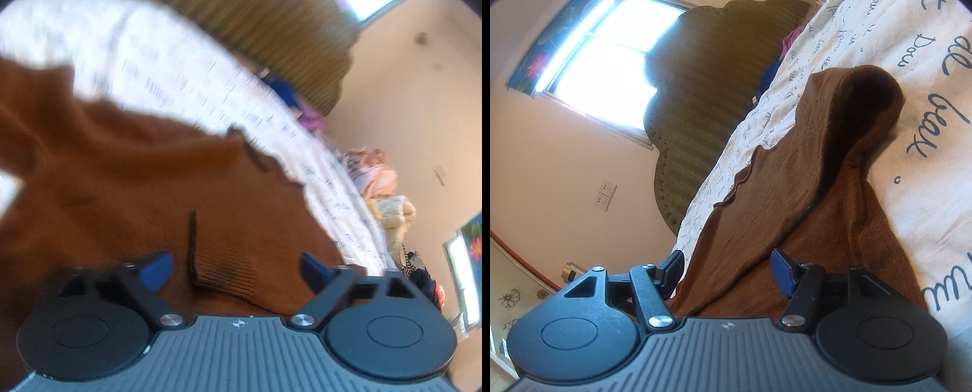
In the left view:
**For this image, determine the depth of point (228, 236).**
~18.9 cm

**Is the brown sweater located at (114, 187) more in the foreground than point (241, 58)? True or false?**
true

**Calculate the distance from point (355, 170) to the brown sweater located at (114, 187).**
~96.8 cm

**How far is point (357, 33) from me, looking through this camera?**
~113.6 cm

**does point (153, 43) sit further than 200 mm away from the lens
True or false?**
true

